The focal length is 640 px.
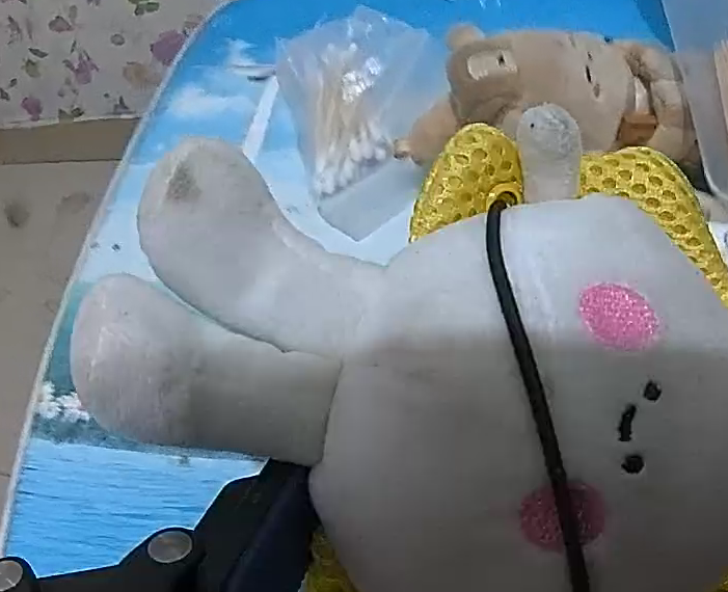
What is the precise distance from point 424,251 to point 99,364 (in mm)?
48

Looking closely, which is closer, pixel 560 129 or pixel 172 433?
pixel 172 433

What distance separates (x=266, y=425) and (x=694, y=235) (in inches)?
3.21

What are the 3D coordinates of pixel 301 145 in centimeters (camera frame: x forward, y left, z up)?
(24.1, 2.5, 5.7)

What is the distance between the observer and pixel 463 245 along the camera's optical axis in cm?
8.6

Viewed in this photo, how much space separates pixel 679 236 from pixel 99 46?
3.375 feet

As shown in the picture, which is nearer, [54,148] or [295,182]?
[295,182]

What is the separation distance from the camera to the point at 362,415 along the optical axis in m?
0.08

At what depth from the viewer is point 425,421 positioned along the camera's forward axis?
7.7 cm

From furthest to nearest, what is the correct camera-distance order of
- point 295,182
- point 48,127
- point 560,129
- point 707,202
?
point 48,127
point 295,182
point 707,202
point 560,129

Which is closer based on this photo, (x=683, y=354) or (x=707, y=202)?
(x=683, y=354)

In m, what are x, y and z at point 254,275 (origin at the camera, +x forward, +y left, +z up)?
(0.087, 0.015, 0.003)

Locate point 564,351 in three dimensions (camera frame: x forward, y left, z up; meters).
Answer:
(0.073, -0.024, -0.007)

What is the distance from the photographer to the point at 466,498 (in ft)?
0.25

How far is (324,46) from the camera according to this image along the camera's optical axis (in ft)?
0.78

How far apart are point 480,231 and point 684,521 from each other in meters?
0.05

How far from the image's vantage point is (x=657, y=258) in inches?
3.15

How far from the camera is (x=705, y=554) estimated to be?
7.3 centimetres

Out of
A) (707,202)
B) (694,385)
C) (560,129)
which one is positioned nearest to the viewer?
(694,385)

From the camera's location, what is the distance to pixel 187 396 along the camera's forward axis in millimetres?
81

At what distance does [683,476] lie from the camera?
71mm

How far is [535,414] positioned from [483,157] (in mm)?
56

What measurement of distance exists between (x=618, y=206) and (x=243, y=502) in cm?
7.1
